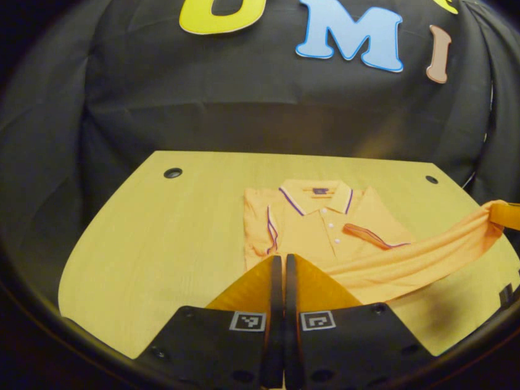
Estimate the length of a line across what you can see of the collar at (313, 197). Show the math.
Actual size ≈ 16.1 cm
Opposite edges: (285, 197), (351, 198)
Size in pixels = √((351 - 285)² + (198 - 197)²) = 66 px
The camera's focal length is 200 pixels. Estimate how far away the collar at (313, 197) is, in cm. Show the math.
Distance from the camera = focal length × actual size / size in pixels = 200 × 16.1 / 66 = 48.8 cm
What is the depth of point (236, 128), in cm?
63.8
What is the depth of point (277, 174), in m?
0.558
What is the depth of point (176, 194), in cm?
43.9
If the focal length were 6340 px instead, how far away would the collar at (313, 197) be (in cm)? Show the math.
Distance from the camera = focal length × actual size / size in pixels = 6340 × 16.1 / 66 = 1546.6 cm
